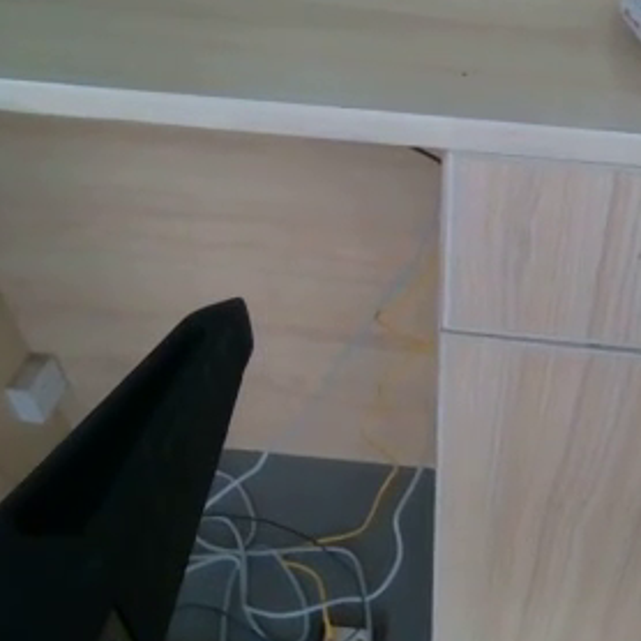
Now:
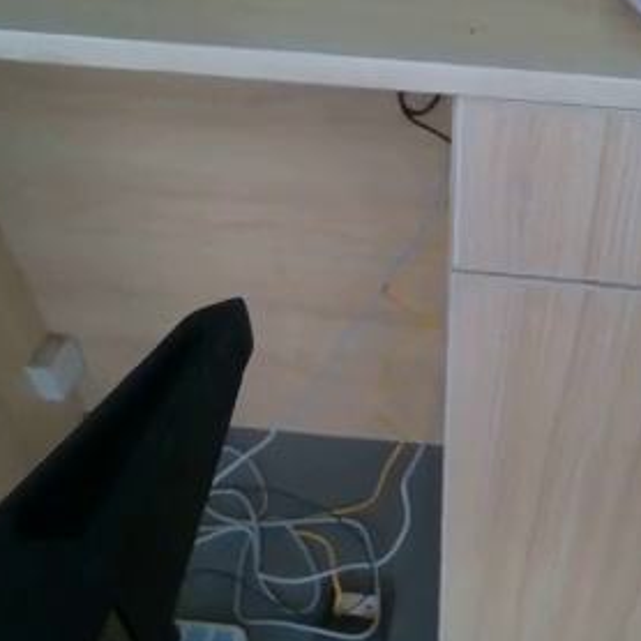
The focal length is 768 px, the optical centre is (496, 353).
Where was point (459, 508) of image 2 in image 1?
[452, 565]
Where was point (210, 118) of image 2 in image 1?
[195, 137]
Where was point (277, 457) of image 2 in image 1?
[268, 484]
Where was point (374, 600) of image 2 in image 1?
[365, 635]
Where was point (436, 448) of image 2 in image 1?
[431, 476]
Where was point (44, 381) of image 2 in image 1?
[24, 403]
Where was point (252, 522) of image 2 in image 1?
[240, 550]
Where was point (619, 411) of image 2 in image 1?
[624, 474]
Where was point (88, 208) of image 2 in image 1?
[69, 227]
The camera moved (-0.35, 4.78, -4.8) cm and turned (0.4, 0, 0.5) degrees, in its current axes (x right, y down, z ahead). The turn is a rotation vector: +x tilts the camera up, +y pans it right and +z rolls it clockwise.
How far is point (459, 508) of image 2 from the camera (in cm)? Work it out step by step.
Same point in image 1: (452, 565)
Lens distortion: small
Corrected for the turn = (452, 565) rotated by (-0.4, 0, -0.5) degrees = (454, 571)
Parallax in y = 571 − 508 = 63 px
Pixels from centre = 571 − 353 = 218 px
Depth = (focal length × move down − pixels from centre × move ahead) / parallax = (768 × 4.78 − 218 × (-4.8)) / 63 = (3671.04 − (-1046.4)) / 63 = 4717.44 / 63 = 74.9 cm
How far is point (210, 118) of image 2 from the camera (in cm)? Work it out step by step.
Same point in image 1: (195, 137)
Lens distortion: small
Corrected for the turn = (195, 137) rotated by (-0.4, 0, -0.5) degrees = (194, 145)
Parallax in y = 145 − 118 = 27 px
Pixels from centre = 145 − 353 = -208 px
Depth = (focal length × move down − pixels from centre × move ahead) / parallax = (768 × 4.78 − (-208) × (-4.8)) / 27 = (3671.04 − 998.4) / 27 = 2672.64 / 27 = 99.0 cm
